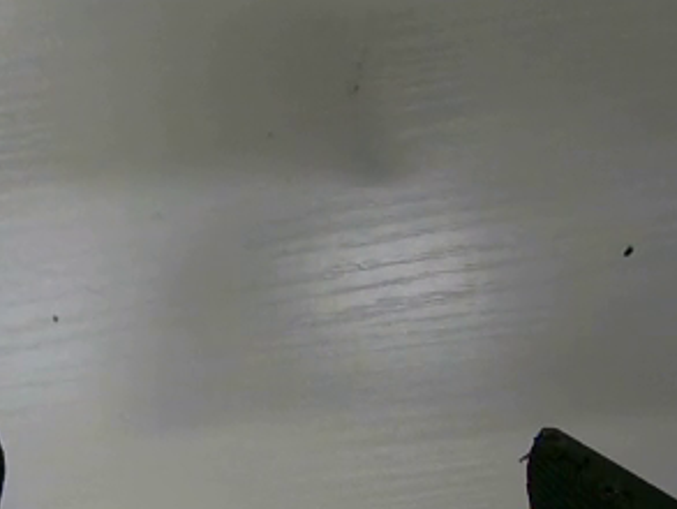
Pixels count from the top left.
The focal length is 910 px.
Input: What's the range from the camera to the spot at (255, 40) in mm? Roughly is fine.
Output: The spot at (255, 40) sits about 181 mm away.
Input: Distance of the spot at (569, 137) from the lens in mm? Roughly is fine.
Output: It's roughly 197 mm from the lens.
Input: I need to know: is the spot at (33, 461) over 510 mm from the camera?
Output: No
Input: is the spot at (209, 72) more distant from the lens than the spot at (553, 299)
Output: No
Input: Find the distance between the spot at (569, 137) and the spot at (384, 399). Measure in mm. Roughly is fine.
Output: They're about 73 mm apart.
